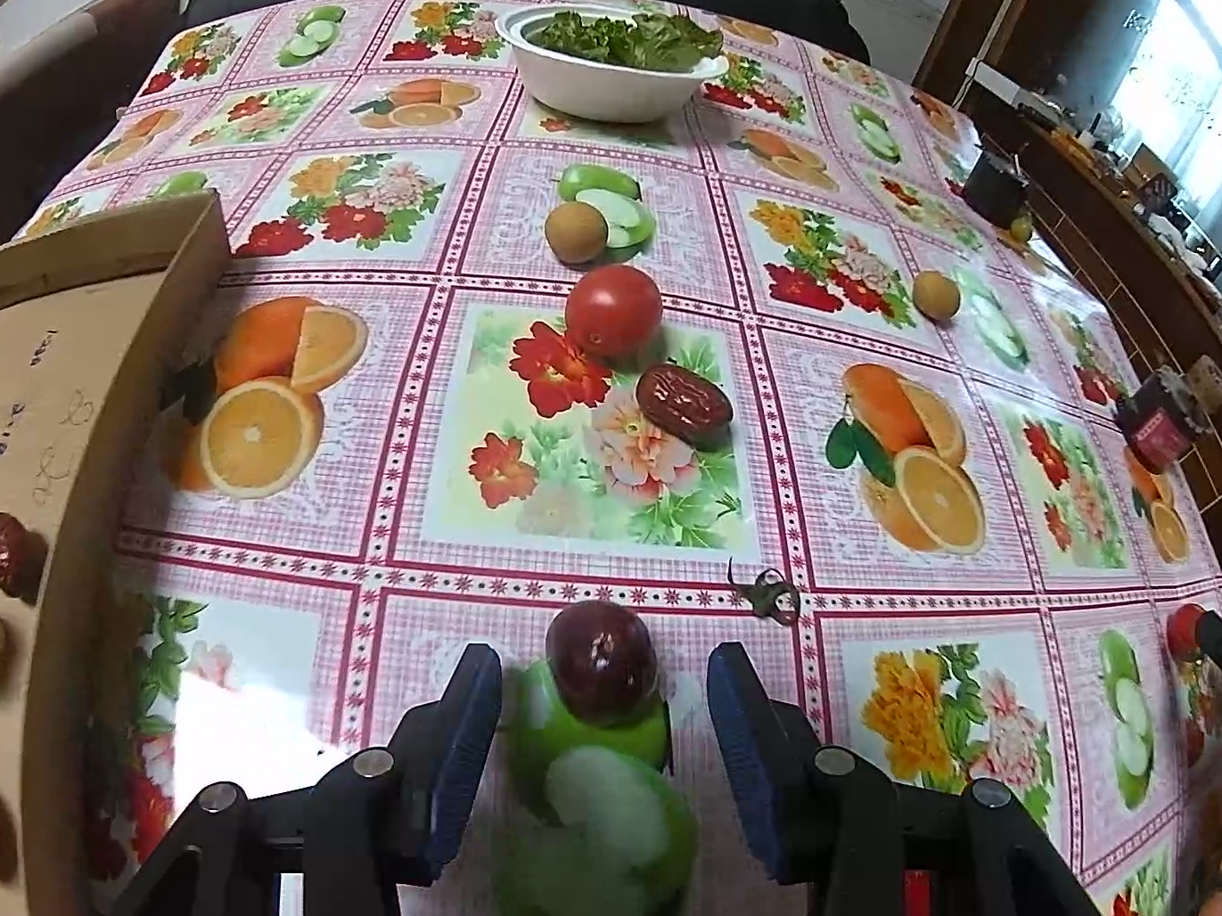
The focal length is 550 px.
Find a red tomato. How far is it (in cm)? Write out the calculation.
Position in the image: (612, 306)
Opposite edges: (565, 311), (660, 311)
Apparent size = 660 − 565 = 95 px
True size ≈ 3.1 cm
Depth = focal length × true size ÷ apparent size = 550 × 3.1 ÷ 95 = 17.9 cm
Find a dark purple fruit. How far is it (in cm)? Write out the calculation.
Position in the image: (602, 660)
Opposite edges: (553, 678), (652, 648)
Apparent size = √((652 − 553)² + (678 − 648)²) = 103 px
True size ≈ 2.3 cm
Depth = focal length × true size ÷ apparent size = 550 × 2.3 ÷ 103 = 12.3 cm
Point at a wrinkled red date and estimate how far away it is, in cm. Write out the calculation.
Position in the image: (676, 398)
Opposite edges: (640, 380), (725, 426)
Apparent size = √((725 − 640)² + (426 − 380)²) = 97 px
True size ≈ 3.0 cm
Depth = focal length × true size ÷ apparent size = 550 × 3.0 ÷ 97 = 17.0 cm
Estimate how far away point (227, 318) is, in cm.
17.0
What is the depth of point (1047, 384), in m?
0.246
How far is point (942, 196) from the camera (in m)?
0.354
